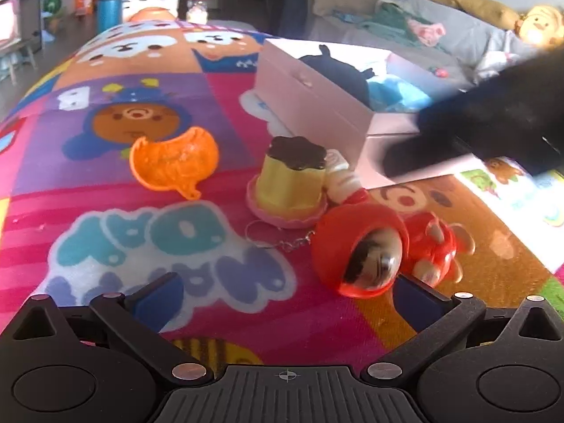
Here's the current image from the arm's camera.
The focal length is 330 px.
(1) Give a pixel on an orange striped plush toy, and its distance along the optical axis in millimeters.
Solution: I can't answer that: there isn't an orange striped plush toy in the photo.
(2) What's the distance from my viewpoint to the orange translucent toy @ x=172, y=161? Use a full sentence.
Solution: Judging by eye, the orange translucent toy @ x=172, y=161 is 207 millimetres from the camera.
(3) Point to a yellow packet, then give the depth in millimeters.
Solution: I don't see any yellow packet in this image.
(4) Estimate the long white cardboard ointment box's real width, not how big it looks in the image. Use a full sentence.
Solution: I can't answer that: there isn't a long white cardboard ointment box in the photo.
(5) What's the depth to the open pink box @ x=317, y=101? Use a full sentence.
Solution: The camera is separated from the open pink box @ x=317, y=101 by 267 millimetres.
